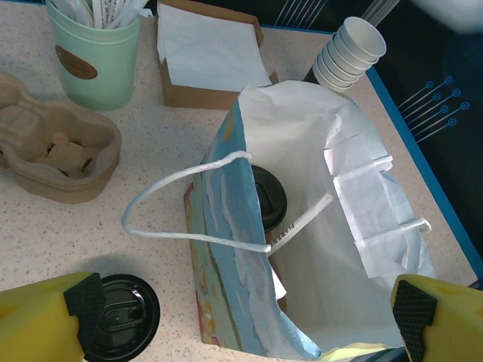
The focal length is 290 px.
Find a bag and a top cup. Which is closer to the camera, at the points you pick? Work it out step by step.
Bag: pixel (300, 131), depth ≈ 33.2 cm
Top cup: pixel (363, 39), depth ≈ 50.6 cm
Compare the depths: 33.2 < 50.6
Closer: bag
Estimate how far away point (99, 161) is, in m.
0.34
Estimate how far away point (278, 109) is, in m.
0.28
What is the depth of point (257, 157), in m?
0.38
